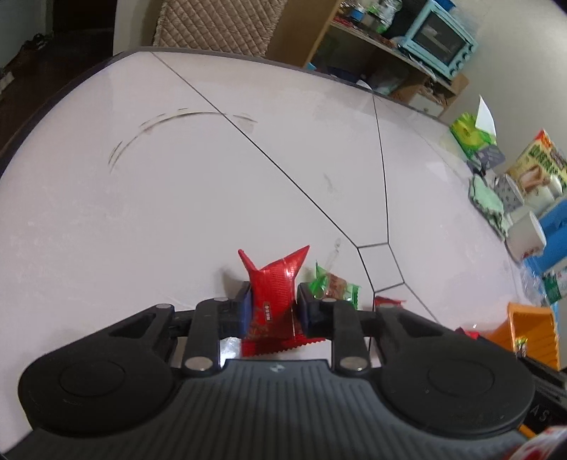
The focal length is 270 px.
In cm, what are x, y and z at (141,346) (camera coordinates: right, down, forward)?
(-3.8, 3.5, 6.2)

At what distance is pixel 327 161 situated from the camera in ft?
0.947

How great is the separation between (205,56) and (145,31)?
89.6cm

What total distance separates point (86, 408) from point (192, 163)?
0.683ft

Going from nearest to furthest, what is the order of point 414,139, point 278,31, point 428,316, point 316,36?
point 428,316 → point 414,139 → point 316,36 → point 278,31

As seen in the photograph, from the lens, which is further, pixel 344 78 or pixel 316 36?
pixel 344 78

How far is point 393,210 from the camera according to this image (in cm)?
28.7

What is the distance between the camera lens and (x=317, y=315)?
0.335 feet

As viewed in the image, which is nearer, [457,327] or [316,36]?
[457,327]

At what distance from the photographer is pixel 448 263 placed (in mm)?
279

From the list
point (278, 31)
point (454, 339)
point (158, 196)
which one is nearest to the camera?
point (454, 339)

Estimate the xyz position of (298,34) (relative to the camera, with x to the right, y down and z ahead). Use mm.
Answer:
(85, -735, 832)

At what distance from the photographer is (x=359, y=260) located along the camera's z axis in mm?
229

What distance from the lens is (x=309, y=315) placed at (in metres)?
0.103

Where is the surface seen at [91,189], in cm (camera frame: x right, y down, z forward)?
(-14.6, -2.7, 17.0)

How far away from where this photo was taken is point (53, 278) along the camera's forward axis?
127 millimetres

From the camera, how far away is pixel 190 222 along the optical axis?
0.189m

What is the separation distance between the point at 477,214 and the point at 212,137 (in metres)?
0.473

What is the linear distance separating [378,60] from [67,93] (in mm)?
1398

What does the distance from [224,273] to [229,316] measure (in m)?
0.080

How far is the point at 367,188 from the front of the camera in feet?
0.951

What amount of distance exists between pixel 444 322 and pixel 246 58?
0.468m

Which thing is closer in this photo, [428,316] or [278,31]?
[428,316]
